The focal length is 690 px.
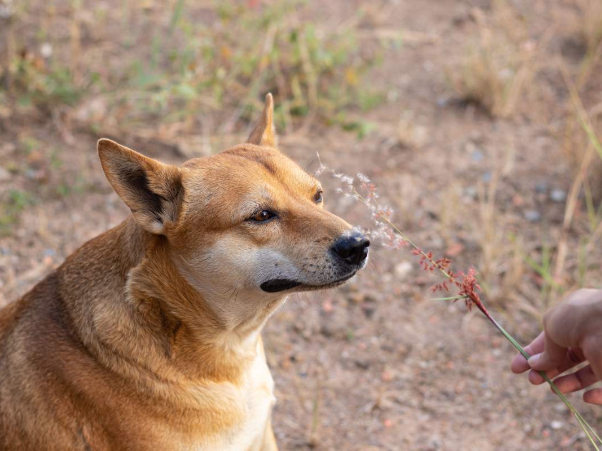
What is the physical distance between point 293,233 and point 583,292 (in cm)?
111

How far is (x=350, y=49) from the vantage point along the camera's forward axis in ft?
21.9

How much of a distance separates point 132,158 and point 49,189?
9.15ft

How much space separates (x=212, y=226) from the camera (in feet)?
9.37

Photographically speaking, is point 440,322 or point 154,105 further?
point 154,105

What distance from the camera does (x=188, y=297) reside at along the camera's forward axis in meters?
2.87

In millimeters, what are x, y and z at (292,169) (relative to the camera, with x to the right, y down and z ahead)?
(-38, -254, 3146)

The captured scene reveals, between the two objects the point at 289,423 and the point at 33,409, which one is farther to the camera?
the point at 289,423

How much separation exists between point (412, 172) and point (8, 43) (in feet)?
12.2

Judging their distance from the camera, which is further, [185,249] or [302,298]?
[302,298]

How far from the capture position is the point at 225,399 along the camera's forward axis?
2.98 metres

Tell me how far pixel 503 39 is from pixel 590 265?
9.96 feet

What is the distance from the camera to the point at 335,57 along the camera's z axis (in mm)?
6405

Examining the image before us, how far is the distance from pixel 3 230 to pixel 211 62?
2.36 metres

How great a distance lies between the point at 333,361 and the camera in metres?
4.40

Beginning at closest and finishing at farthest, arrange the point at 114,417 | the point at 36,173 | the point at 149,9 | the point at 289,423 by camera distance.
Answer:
the point at 114,417
the point at 289,423
the point at 36,173
the point at 149,9

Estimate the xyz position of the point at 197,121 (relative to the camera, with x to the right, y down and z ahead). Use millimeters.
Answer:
(-892, -899, 5994)

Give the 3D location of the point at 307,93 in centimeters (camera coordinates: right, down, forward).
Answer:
(6, -121, 636)

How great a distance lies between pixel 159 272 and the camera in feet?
9.31

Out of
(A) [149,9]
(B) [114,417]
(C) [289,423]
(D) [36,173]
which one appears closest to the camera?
(B) [114,417]

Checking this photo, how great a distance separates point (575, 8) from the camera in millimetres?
7795

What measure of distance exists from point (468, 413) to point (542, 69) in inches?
164

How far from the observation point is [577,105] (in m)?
5.49
